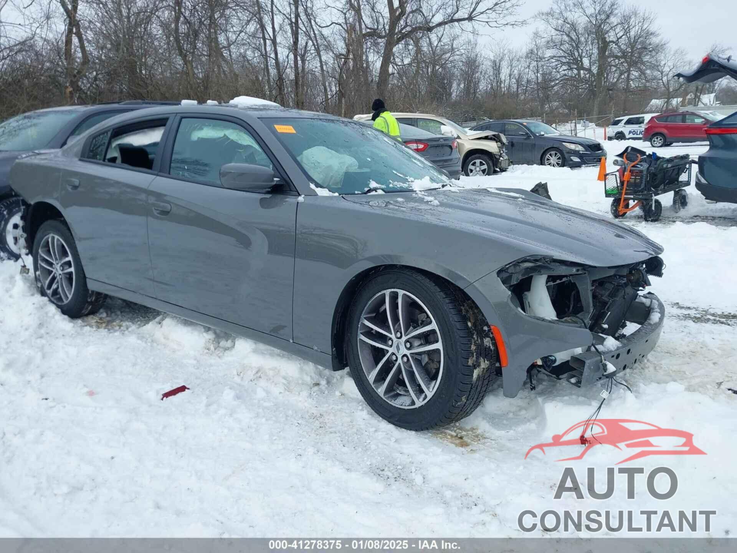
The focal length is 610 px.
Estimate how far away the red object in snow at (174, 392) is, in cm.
341.8
